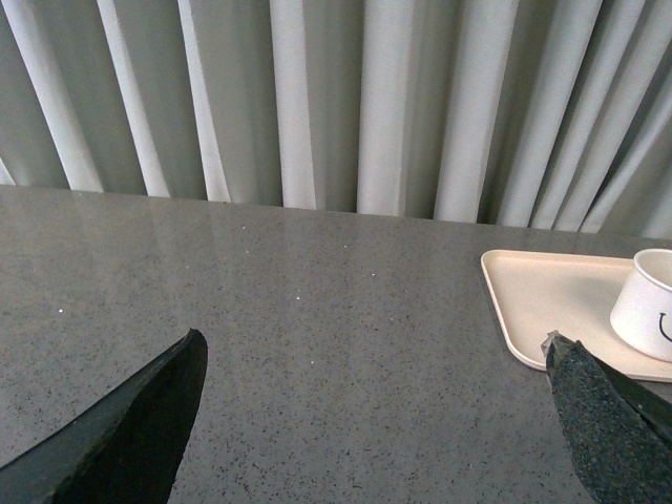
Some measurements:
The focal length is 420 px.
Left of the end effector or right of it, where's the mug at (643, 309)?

right

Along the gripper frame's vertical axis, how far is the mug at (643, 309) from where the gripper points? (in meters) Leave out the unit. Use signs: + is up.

-0.175

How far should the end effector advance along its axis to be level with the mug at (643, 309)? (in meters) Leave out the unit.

0.247

